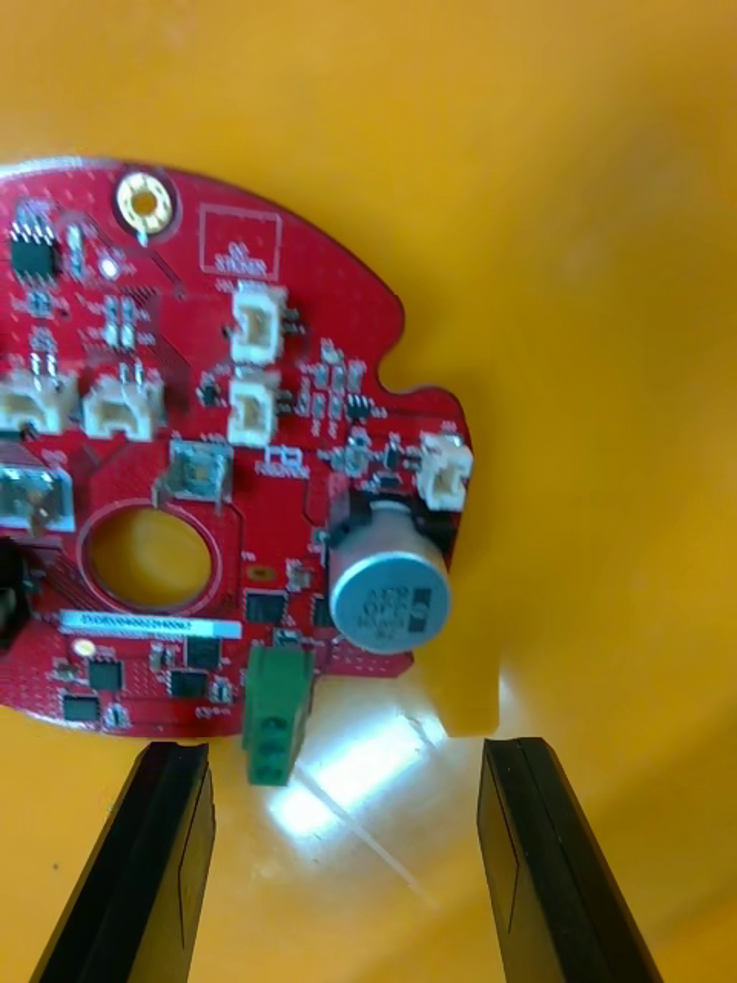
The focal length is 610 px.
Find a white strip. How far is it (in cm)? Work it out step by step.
Location: (68, 622)
Edge pixels: (58, 621), (241, 629)
Size in the image = √((241 - 58)² + (629 - 621)²) = 183 px
Actual size ≈ 2.8 cm
Distance = focal length · actual size / size in the image = 610 · 2.8 / 183 = 9.3 cm
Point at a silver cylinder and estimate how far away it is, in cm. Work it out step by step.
Location: (384, 585)
Edge pixels: (389, 503), (389, 653)
Size in the image = 653 - 503 = 150 px
Actual size ≈ 2.0 cm
Distance = focal length · actual size / size in the image = 610 · 2.0 / 150 = 8.1 cm
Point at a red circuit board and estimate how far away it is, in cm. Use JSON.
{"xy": [180, 295], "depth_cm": 7.5}
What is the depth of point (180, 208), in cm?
7.1
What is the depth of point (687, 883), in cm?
12.7
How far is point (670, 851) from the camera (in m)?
0.124
